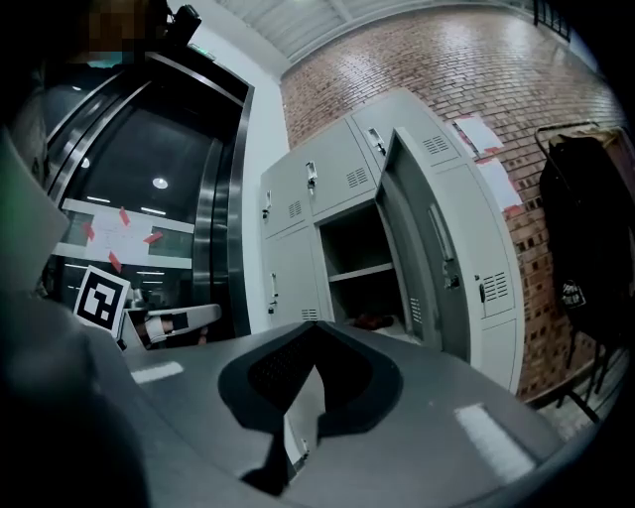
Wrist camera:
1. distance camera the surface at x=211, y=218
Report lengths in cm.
75.0
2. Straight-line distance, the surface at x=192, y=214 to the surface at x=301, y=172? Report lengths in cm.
62.8
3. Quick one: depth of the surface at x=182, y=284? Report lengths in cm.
55.4
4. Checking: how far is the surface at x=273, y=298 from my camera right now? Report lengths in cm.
64.3
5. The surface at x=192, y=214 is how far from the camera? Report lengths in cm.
67.2
